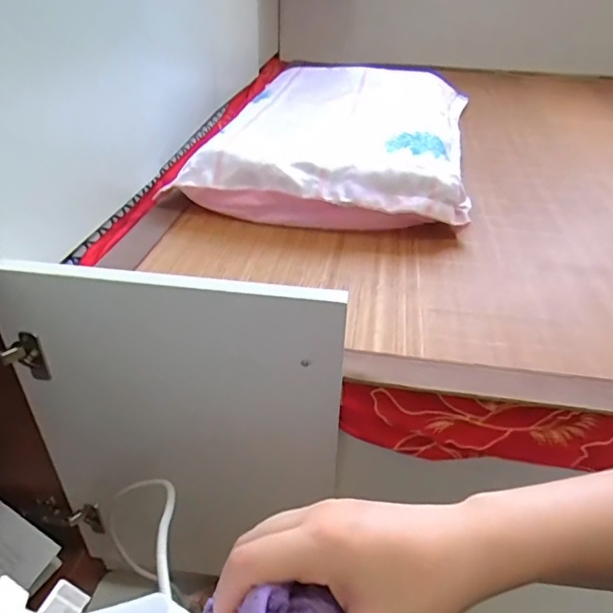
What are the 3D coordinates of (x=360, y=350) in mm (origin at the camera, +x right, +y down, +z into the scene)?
(55, 44, 522)

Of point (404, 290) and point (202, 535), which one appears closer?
point (404, 290)

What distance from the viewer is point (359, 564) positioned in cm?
23.7

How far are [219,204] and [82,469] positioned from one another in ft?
1.268

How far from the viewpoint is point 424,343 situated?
53.4cm

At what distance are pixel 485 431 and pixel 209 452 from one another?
29.6cm

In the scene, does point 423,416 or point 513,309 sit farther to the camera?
point 513,309

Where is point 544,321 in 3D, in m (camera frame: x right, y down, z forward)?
(0.260, 0.016, 0.562)

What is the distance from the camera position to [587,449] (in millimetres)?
484

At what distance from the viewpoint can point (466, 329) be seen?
1.840ft

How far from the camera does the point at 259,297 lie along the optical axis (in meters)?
0.427

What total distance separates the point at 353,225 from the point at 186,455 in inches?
14.83

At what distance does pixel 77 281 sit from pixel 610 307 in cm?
57.1

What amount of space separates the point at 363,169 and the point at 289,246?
0.500ft

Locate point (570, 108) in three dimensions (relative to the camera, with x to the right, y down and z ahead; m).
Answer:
(0.602, -0.451, 1.170)

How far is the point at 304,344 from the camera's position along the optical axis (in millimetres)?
449

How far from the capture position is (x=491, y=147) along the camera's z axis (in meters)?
1.033

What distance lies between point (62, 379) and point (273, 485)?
25.7 centimetres

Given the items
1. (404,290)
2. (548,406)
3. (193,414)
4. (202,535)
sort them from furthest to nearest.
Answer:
(202,535) → (404,290) → (193,414) → (548,406)

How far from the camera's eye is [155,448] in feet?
1.902

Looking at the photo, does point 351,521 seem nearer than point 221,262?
Yes

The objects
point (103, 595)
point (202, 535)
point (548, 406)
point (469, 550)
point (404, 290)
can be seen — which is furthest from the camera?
point (103, 595)

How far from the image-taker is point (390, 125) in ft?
3.059
